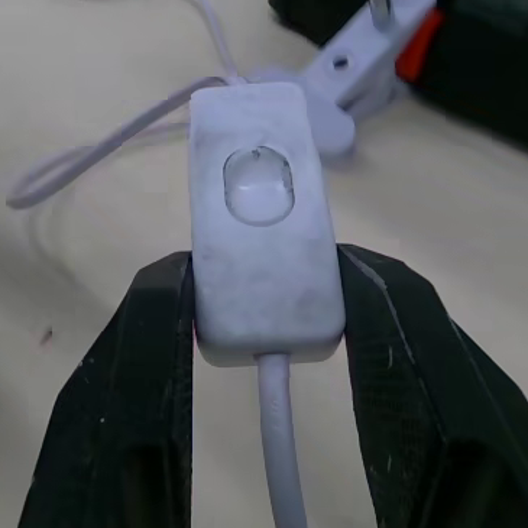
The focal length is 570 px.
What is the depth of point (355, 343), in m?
0.083
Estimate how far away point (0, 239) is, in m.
0.237
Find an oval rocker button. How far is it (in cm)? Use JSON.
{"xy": [258, 182], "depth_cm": 10.0}
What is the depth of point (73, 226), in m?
0.246
